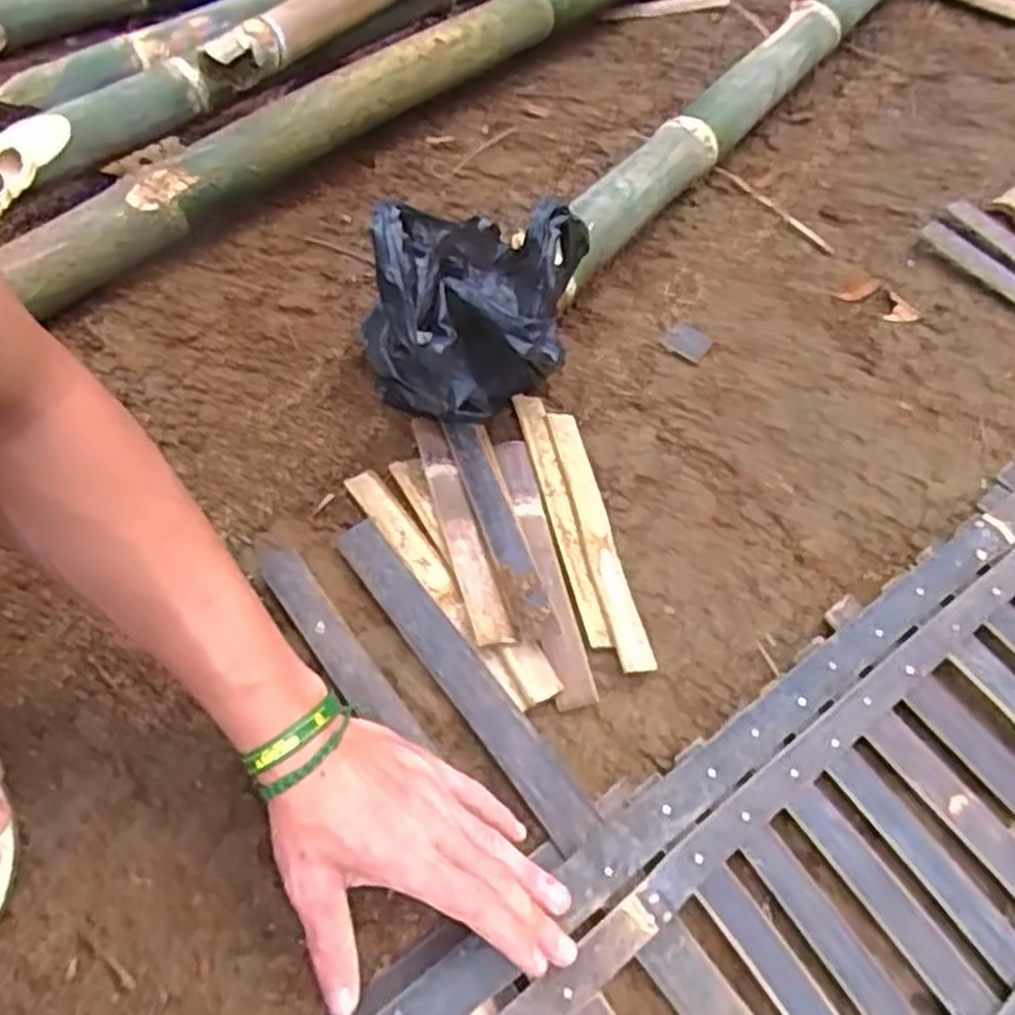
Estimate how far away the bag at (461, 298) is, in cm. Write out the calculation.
Opposite edges: (372, 248), (588, 248)
Physical size ≈ 16.2 cm
Size in pixels = 588 - 372 = 216 px
Focal length ≈ 840 px
Distance from the camera = focal length * physical size / size in pixels = 840 * 16.2 / 216 = 63.0 cm
